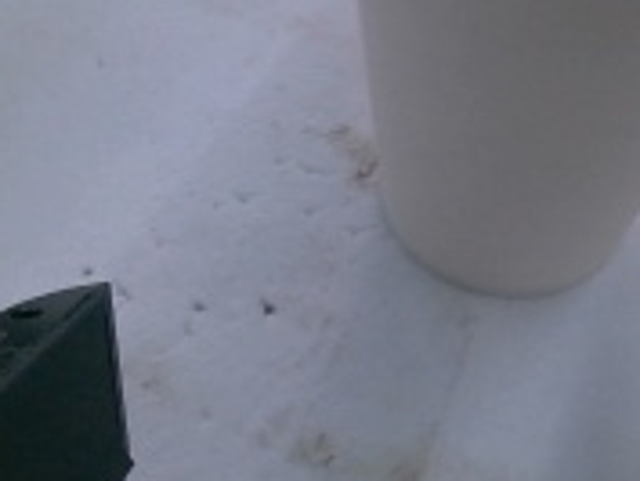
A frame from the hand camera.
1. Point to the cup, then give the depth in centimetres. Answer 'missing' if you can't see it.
column 555, row 63, 10.4 cm
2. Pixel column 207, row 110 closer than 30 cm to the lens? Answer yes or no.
Yes.
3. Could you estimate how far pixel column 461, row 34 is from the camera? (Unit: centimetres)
~10.7 cm.
